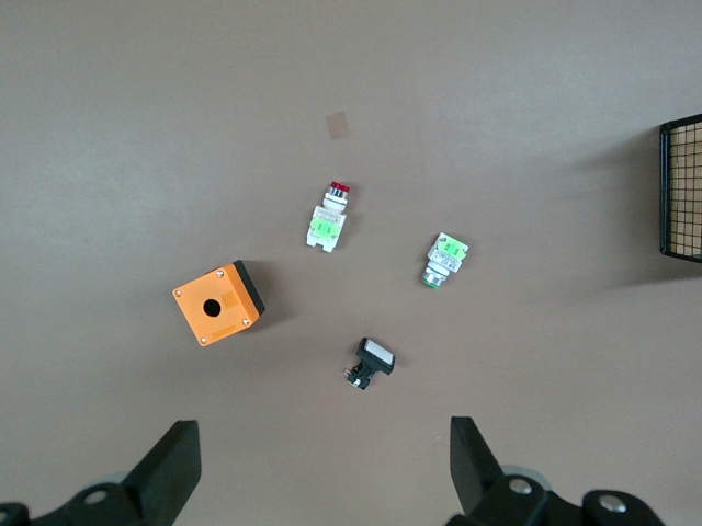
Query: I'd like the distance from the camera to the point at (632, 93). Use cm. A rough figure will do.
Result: 49 centimetres
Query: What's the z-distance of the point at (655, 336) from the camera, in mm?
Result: 543 millimetres
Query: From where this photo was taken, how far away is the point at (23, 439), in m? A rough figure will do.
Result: 0.62 metres
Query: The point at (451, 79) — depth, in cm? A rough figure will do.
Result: 50 centimetres
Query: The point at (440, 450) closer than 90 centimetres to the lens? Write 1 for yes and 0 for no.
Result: 1
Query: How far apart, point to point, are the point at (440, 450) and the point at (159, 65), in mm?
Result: 621 millimetres
